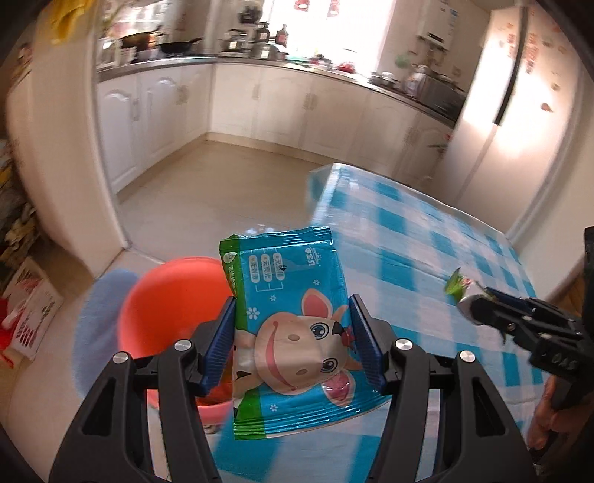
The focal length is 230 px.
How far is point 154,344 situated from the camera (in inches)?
11.02

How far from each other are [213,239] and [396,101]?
1.54 m

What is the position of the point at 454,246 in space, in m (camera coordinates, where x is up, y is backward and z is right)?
(-0.006, -0.345, 0.296)

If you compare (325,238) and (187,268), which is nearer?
(325,238)

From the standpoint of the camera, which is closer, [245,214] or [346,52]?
[245,214]

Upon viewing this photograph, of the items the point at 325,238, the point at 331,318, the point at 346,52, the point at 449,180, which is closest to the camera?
the point at 331,318

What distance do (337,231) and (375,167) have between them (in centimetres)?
165.1

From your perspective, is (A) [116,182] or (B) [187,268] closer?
(B) [187,268]

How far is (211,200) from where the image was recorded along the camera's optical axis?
1.22 metres

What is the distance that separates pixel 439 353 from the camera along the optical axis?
185mm

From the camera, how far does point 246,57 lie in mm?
1303

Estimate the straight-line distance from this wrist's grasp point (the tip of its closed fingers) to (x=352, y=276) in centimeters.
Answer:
12.9

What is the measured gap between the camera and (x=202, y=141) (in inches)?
68.05

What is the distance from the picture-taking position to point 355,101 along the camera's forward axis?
138.3cm

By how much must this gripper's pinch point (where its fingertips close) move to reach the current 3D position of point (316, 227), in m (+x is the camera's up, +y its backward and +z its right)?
(0.045, -0.019, 0.015)

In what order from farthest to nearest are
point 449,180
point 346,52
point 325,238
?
point 346,52, point 449,180, point 325,238

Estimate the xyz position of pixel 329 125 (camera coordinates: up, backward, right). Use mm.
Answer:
(894, -1552, 267)

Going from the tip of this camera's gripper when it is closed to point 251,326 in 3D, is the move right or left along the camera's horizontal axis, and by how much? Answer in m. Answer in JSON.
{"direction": "left", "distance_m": 0.021}

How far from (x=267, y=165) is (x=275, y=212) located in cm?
56.4

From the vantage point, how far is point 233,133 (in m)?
1.73

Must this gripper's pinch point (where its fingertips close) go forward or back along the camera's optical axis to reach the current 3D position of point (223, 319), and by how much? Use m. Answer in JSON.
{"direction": "back", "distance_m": 0.034}

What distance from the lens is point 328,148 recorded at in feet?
5.54

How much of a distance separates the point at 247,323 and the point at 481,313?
0.529 feet

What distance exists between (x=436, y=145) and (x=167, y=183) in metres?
1.96

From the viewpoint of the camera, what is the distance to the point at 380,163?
1668 mm

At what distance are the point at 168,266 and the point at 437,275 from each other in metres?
0.38

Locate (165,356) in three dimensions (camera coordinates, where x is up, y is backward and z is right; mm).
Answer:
(-40, -64, -45)
